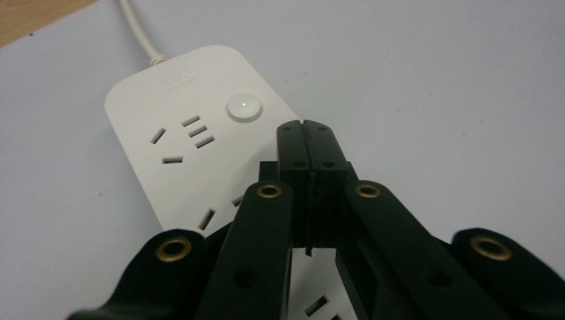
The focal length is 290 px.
1. How far is the power strip at [172, 140] located from the round switch button at [244, 107]? Roughly is fine. Answer in a sentence.
The direct distance between the power strip and the round switch button works out to 3 cm.
